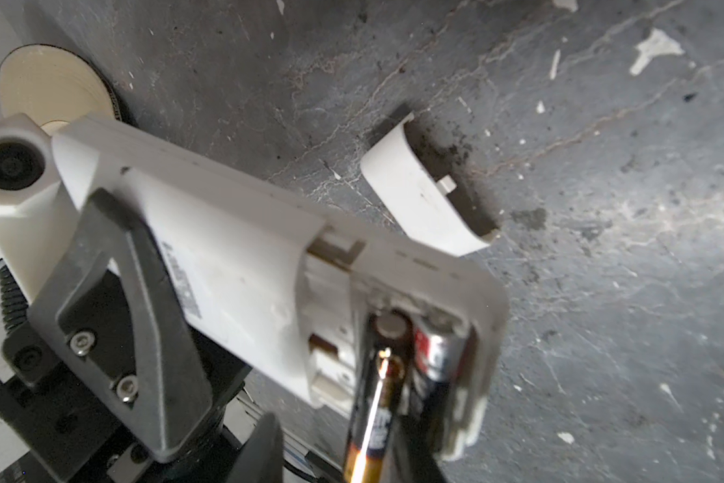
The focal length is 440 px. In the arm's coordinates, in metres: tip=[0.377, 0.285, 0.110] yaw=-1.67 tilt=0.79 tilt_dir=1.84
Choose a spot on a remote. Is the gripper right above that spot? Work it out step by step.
Remote: pixel (240, 266)
Going straight down, the gripper lands at: (357, 405)
Error right in the image ≈ -0.028 m
Error up in the image ≈ 0.027 m
Image right, in the arm's axes = (cos(yaw), sin(yaw)) = (cos(-1.67), sin(-1.67)) = (-0.099, -0.995)
Image up, in the arm's axes = (-sin(yaw), cos(yaw)) = (0.995, -0.099)
Move = error right × image right + error up × image up = -0.028 × (-0.099, -0.995) + 0.027 × (0.995, -0.099) = (0.030, 0.025) m
Goal = tip + move = (0.377, 0.285) + (0.030, 0.025) = (0.407, 0.310) m
Distance to move = √(0.030² + 0.025²) = 0.039 m
Lined up (within 0.02 m)? 0.039 ≥ 0.02, so no
